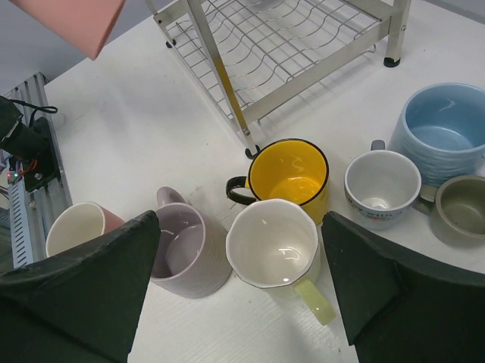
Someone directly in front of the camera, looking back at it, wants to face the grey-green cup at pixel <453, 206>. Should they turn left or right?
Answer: left
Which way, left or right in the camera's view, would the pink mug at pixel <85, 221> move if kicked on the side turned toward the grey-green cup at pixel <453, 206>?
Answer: left
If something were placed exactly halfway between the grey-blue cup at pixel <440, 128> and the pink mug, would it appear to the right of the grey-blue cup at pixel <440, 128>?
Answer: no
